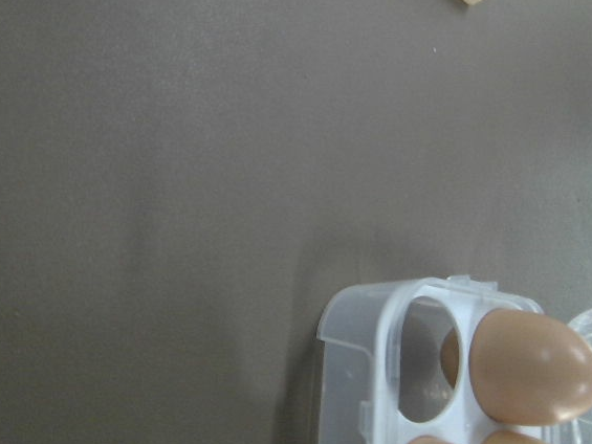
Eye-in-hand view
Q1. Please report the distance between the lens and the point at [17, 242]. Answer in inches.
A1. 4.8 inches

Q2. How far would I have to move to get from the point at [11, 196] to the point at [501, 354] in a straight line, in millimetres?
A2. 163 millimetres

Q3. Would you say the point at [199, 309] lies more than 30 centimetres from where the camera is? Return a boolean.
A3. False

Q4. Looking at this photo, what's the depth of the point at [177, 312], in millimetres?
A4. 146 millimetres

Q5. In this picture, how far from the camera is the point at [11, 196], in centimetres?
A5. 12.2 centimetres

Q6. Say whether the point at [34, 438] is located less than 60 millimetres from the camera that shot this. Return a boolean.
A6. False

